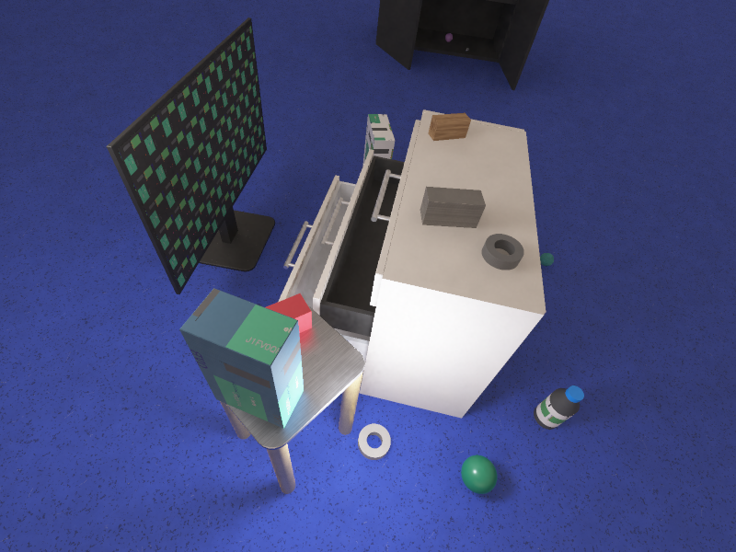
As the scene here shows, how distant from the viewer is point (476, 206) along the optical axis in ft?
1.97

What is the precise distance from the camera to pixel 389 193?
38.48 inches

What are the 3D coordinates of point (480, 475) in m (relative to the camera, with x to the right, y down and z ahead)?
(0.207, 0.367, 0.712)

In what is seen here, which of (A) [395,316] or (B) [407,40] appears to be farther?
(B) [407,40]

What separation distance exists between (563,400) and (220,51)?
1011 mm

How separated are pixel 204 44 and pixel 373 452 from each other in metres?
2.07

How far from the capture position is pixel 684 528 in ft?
2.45

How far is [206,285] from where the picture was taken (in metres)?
1.00

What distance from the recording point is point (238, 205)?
1205 millimetres

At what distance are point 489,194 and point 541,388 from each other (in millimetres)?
497

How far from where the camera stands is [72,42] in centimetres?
180.0

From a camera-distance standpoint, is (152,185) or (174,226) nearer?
(152,185)

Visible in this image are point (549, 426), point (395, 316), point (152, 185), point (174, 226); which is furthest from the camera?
point (549, 426)

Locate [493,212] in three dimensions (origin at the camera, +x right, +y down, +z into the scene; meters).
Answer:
(0.216, -0.110, 0.666)

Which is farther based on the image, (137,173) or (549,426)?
(549,426)

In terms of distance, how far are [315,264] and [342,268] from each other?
6.20 inches

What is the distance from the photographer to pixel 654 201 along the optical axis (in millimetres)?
1434

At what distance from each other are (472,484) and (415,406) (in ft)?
0.61

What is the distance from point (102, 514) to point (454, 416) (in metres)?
0.68

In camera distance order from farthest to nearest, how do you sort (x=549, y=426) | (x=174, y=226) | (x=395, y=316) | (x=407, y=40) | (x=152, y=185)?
(x=407, y=40) → (x=549, y=426) → (x=174, y=226) → (x=152, y=185) → (x=395, y=316)

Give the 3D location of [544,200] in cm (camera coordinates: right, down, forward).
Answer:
(62.7, -27.0, 137.5)

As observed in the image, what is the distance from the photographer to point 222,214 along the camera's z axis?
3.192ft

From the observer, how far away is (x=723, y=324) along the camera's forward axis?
1086mm
